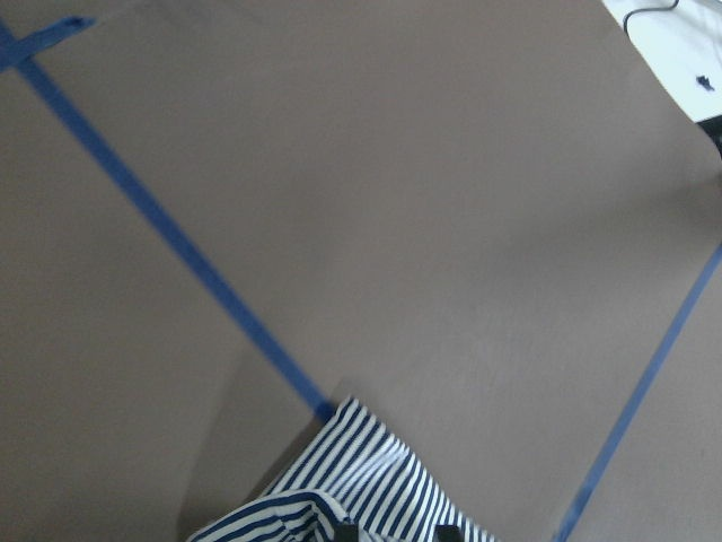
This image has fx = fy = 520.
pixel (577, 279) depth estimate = 0.371 m
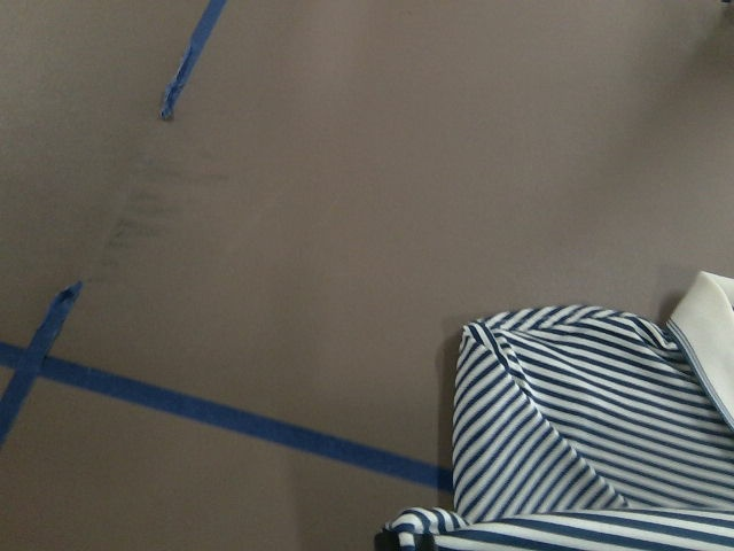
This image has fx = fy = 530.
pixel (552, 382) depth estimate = 0.272 m
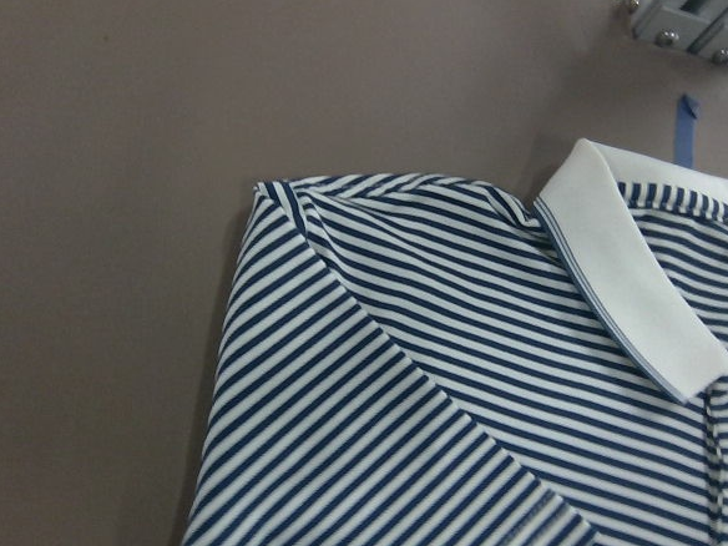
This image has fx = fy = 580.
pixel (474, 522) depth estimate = 0.202 m
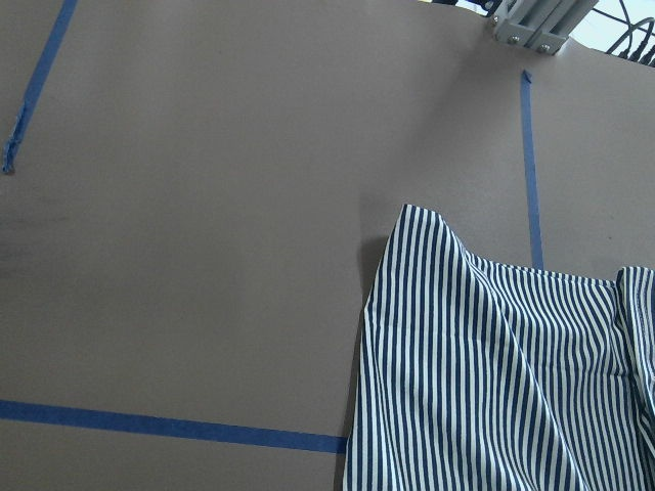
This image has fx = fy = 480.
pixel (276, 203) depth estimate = 0.351 m
